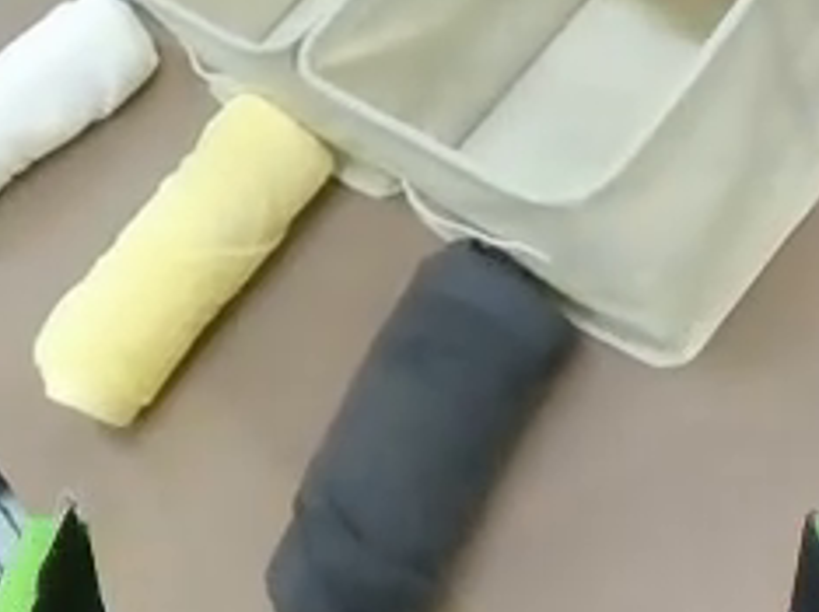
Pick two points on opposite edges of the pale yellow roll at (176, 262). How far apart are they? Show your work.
Real size ≈ 7.5 cm
Edges: (128, 223), (226, 303)
Size in the image = √((226 - 128)² + (303 - 223)²) = 127 px
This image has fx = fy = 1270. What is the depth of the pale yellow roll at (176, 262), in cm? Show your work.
Depth = focal length · real size / size in the image = 1270 · 7.5 / 127 = 75.0 cm
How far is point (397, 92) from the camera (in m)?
0.71
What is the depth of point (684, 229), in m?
0.56
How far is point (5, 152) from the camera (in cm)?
93.5
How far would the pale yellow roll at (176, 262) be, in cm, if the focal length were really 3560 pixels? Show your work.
Depth = focal length · real size / size in the image = 3560 · 7.5 / 127 = 210.2 cm
